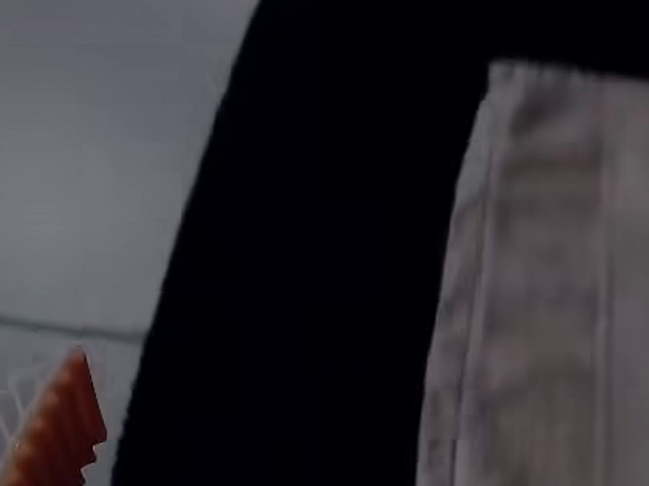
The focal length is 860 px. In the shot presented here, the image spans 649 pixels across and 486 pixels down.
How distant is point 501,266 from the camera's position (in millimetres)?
348

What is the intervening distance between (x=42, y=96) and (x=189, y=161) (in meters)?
0.12

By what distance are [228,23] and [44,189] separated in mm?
143

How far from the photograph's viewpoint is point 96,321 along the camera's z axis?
37.2 cm

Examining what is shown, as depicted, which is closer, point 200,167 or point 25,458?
point 25,458

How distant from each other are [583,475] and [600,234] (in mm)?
108

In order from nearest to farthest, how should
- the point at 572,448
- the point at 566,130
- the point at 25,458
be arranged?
1. the point at 25,458
2. the point at 572,448
3. the point at 566,130

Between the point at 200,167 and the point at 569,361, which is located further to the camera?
the point at 200,167

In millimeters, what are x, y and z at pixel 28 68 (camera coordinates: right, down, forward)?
(-186, -106, 487)

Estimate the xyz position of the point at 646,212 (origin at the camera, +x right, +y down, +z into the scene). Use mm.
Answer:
(139, -13, 350)

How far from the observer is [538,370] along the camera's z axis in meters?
0.32

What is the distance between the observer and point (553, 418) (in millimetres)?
306

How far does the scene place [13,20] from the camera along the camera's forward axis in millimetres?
521

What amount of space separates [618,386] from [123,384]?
20.4cm

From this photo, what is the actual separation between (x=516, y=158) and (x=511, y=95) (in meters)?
0.04

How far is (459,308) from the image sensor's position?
340 millimetres

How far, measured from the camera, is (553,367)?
1.042 ft

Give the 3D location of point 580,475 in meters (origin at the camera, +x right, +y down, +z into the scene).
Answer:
(0.091, 0.086, 0.291)

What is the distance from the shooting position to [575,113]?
0.39m

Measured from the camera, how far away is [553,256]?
346mm

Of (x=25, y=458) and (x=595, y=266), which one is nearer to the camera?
(x=25, y=458)

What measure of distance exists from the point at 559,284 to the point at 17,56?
0.36 meters

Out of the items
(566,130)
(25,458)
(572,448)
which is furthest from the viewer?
(566,130)
